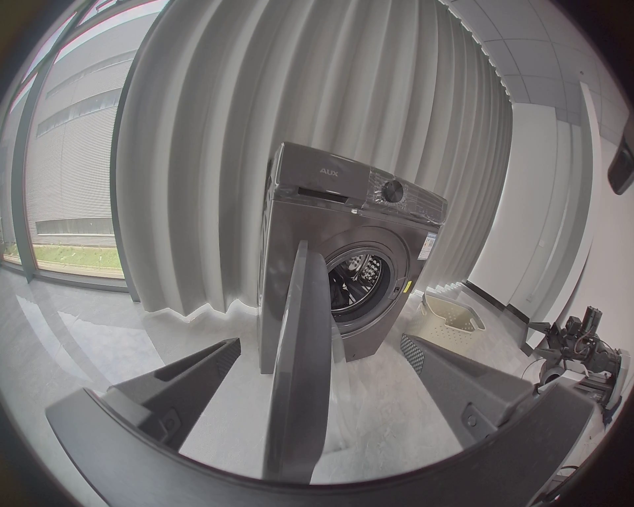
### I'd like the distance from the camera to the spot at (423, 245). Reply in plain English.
The spot at (423, 245) lies at roughly 552 millimetres from the camera.

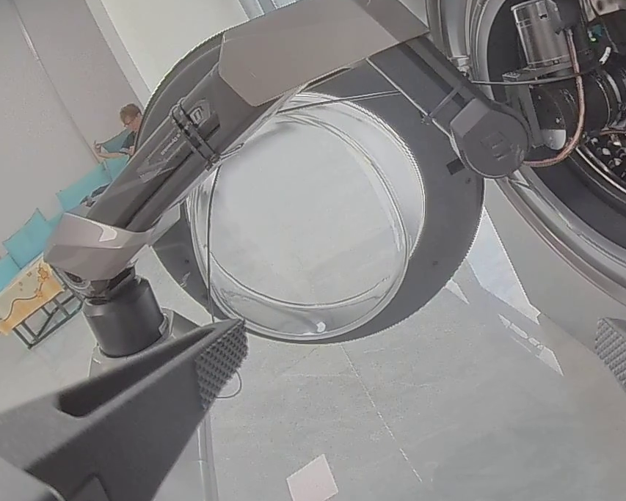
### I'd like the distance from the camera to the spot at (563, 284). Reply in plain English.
The spot at (563, 284) lies at roughly 483 millimetres from the camera.

